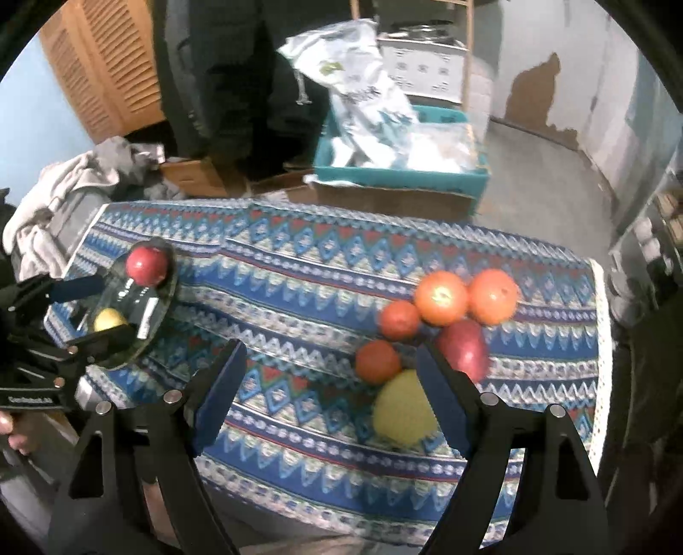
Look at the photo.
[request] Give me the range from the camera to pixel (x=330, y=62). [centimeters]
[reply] 38.4 cm
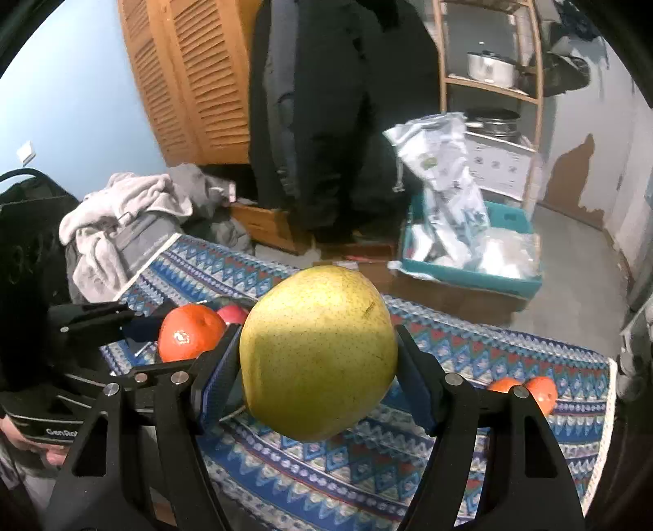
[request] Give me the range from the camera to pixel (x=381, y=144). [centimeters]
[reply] 54.1 cm
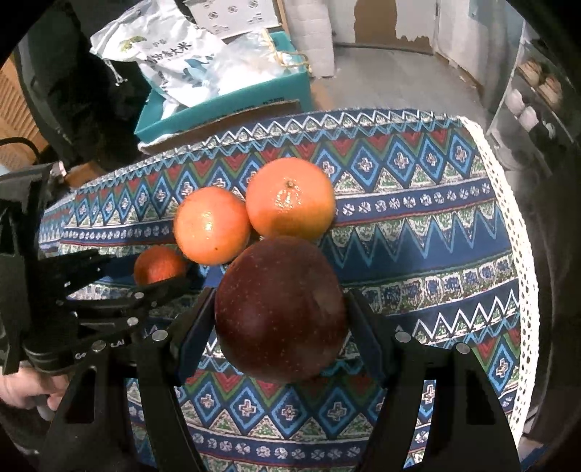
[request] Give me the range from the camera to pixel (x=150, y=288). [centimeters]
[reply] 13.8 cm
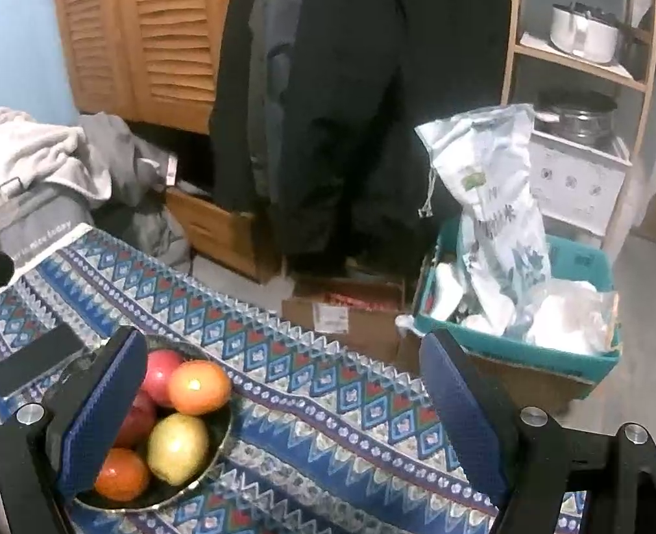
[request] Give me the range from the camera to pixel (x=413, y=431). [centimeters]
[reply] 42.3 cm
